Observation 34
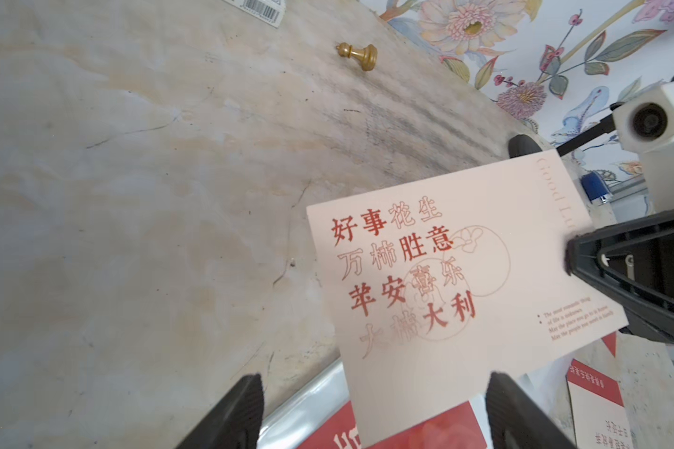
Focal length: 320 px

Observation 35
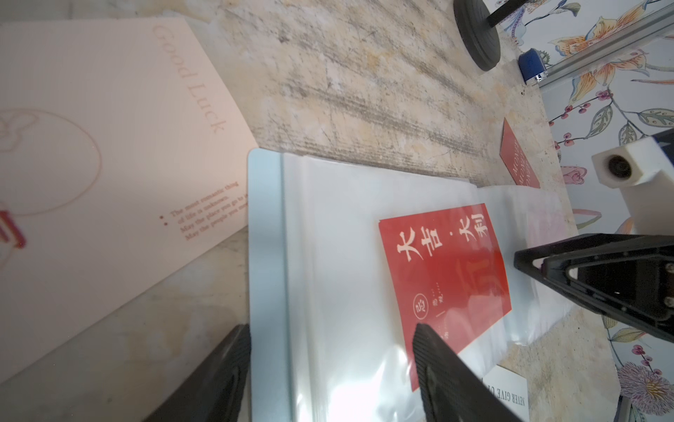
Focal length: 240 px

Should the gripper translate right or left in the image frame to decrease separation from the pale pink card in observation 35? left
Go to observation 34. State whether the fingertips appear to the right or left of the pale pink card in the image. left
